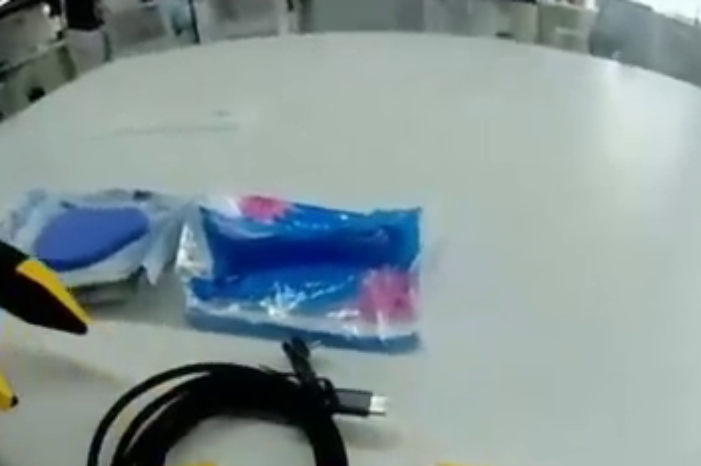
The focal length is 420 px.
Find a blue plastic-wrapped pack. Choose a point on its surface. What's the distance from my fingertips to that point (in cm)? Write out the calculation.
Where the fingertips would meet: at (351, 451), depth ≈ 12.8 cm
Blue plastic-wrapped pack: at (267, 267), depth ≈ 23.7 cm
Forward = object depth − fingertip depth = 23.7 − 12.8 = 10.9 cm
Right of the fingertips ≈ -3.9 cm
Down from the fingertips ≈ -6.2 cm
Total distance = √(forward² + right² + down²) = √(10.9² + (-3.9)² + (-6.2)²) = 13.1 cm
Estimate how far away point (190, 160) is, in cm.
38.6
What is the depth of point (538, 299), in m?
0.215
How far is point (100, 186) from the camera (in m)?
0.374
